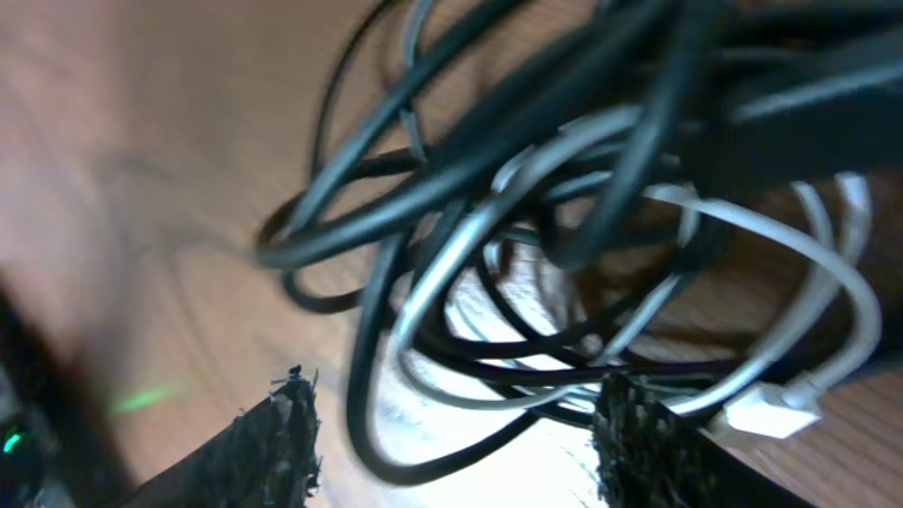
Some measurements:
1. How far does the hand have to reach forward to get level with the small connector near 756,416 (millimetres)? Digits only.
19
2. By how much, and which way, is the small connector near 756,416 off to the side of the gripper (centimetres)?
8.1 right
